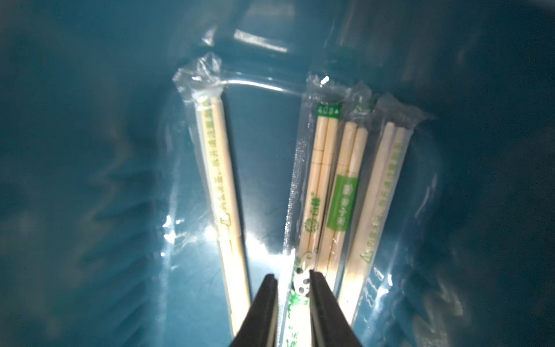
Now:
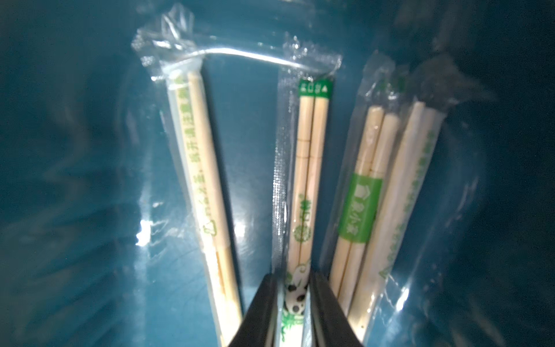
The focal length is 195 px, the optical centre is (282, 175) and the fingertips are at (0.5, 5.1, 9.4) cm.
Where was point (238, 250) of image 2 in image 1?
[247, 240]
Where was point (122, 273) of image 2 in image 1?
[152, 258]
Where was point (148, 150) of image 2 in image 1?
[177, 157]
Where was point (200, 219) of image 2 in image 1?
[218, 212]
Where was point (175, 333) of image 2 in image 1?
[191, 314]
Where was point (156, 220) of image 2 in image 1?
[181, 215]
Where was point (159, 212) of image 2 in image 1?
[183, 208]
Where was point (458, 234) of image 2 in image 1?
[425, 224]
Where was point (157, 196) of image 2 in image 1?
[182, 194]
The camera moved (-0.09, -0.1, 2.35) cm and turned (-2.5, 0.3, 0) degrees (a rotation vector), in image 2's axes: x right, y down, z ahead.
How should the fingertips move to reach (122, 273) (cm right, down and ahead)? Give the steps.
Same point in image 1: (152, 258)
Lens distortion: small
Corrected for the turn = (152, 258) rotated by (2.5, -0.3, 0) degrees = (153, 248)
Disparity in x = 153 − 122 = 31 px
Pixels from centre = 153 − 282 = -129 px
Depth = (focal length × move right − pixels from centre × move ahead) / disparity = (195 × (-0.09) − (-129) × 2.35) / 31 = (-17.55 − (-303.15)) / 31 = 285.6 / 31 = 9.2 cm
Right of the camera ≈ -7.6 cm
Down from the camera ≈ 4.3 cm
Offset = (right, down, depth) − fingertips = (-7.6, 4.3, 9.2) − (0.5, 5.1, 9.4) = (-8.1, -0.8, -0.2) cm
Is that point where the fingertips would close? no
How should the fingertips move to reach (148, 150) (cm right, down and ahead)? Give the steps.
Same point in image 1: (177, 157)
Lens distortion: small
Corrected for the turn = (177, 157) rotated by (2.5, -0.3, 0) degrees = (175, 148)
Disparity in x = 175 − 148 = 27 px
Pixels from centre = 175 − 282 = -107 px
Depth = (focal length × move right − pixels from centre × move ahead) / disparity = (195 × (-0.09) − (-107) × 2.35) / 27 = (-17.55 − (-251.45)) / 27 = 233.9 / 27 = 8.7 cm
Right of the camera = (x − centre x) × depth / focal length = (148 − 282) × 8.7 / 195 = -6.0 cm
Down from the camera = (y − centre y) × depth / focal length = (150 − 175) × 8.7 / 195 = -1.1 cm
Offset = (right, down, depth) − fingertips = (-6.0, -1.1, 8.7) − (0.5, 5.1, 9.4) = (-6.5, -6.2, -0.7) cm
Is that point where the fingertips would close? no
